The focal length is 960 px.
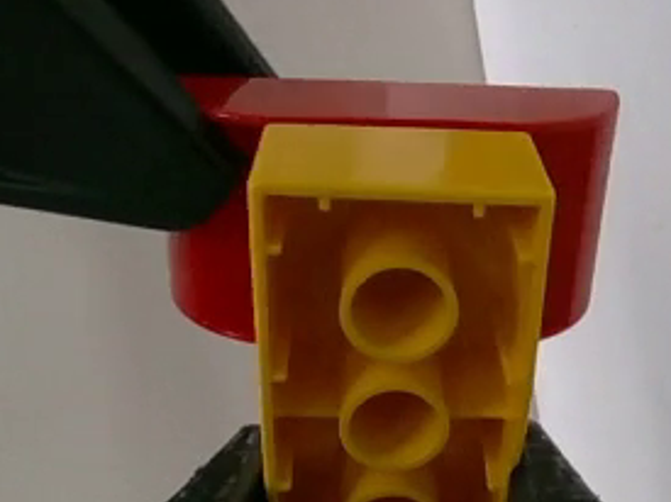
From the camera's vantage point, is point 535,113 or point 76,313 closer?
point 535,113

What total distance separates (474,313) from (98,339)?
0.524 meters

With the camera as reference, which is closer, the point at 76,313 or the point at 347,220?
the point at 347,220

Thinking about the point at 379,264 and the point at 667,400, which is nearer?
the point at 379,264

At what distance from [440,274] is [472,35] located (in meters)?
0.598

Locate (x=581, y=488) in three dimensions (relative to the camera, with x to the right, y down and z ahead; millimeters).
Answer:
(29, 28, 108)

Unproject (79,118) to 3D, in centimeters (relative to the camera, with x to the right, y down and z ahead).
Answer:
(-3.0, -1.5, 11.7)

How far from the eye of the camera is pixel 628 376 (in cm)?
51.4

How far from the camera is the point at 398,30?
66.5 centimetres

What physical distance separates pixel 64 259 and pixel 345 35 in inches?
9.22

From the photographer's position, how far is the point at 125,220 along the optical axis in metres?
0.124

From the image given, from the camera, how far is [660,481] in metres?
0.492

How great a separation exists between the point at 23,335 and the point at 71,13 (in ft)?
1.699

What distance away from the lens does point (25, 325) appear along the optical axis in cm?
59.9

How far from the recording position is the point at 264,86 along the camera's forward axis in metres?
0.129

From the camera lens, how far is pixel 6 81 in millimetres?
116

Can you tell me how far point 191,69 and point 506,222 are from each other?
5.8cm

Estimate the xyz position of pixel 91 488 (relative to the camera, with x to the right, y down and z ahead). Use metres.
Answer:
(-0.150, 0.147, 0.595)

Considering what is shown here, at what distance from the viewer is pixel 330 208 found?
0.342ft

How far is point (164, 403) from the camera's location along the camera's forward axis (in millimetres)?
609

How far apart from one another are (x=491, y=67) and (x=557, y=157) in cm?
55.6

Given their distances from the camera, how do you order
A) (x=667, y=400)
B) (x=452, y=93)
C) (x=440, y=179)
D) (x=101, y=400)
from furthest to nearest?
(x=101, y=400)
(x=667, y=400)
(x=452, y=93)
(x=440, y=179)

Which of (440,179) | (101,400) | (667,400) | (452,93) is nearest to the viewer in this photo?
(440,179)
